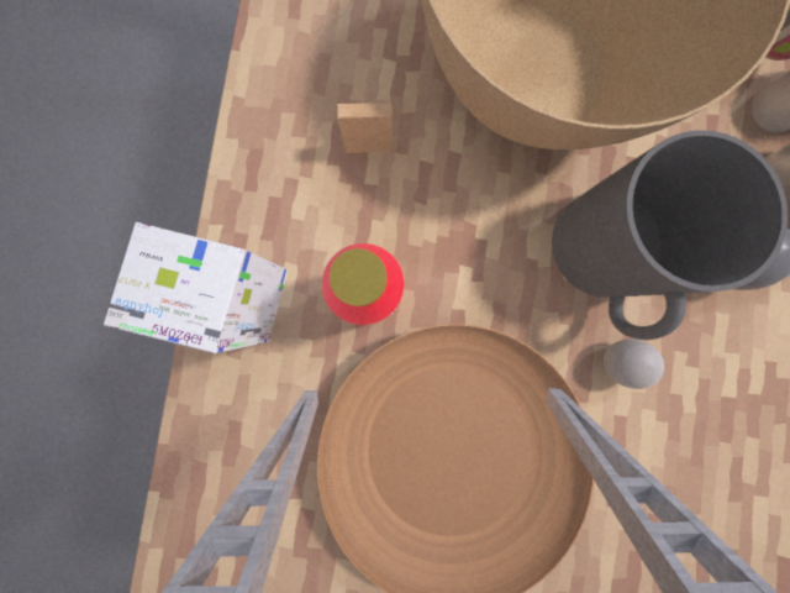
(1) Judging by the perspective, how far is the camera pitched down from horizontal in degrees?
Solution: 86
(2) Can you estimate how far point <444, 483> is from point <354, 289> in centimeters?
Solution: 20
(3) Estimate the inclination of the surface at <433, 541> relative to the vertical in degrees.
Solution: 69
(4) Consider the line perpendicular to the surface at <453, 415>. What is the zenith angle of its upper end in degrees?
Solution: 0
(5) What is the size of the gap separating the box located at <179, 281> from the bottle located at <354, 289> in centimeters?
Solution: 5
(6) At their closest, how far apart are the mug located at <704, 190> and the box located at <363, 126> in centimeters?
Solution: 16
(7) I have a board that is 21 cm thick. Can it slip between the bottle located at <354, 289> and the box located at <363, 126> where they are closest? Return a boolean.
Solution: false
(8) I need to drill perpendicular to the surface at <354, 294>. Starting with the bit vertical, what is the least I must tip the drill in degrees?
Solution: 0
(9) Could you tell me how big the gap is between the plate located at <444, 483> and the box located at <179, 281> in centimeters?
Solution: 7
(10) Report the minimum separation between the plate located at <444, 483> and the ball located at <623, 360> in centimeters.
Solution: 4
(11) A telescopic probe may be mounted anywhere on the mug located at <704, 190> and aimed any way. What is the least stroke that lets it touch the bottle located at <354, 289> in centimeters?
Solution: 14
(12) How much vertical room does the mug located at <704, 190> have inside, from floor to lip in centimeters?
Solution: 9
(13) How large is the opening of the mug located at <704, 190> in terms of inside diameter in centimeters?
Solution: 9
